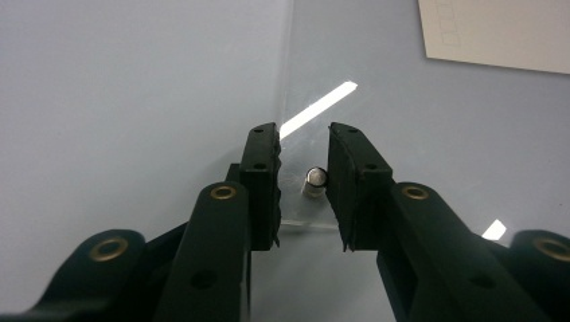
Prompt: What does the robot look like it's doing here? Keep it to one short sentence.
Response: It looks to be picking up or placing a small metal cylinder.

Prompt: Quick one: depth of the short metal pin at (312, 181) (mm)? No need to be exact.
Response: 99 mm

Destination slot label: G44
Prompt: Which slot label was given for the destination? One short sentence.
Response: The destination slot is G44.

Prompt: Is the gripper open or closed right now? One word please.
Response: Open

Prompt: Point (452, 222) is how far from the camera (mm)? No need to be exact.
Response: 60 mm

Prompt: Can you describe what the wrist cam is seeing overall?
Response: Two black gripper jaws reach in from the bottom of the view, with a small metal cylinder between them near the right jaw. The surface below is pale grey with a clear, shiny sheet on it that reflects some light. Part of a cream card shows in the top right corner.

Prompt: Point (86, 195) closer than point (534, 70)? (yes/no)
Response: yes

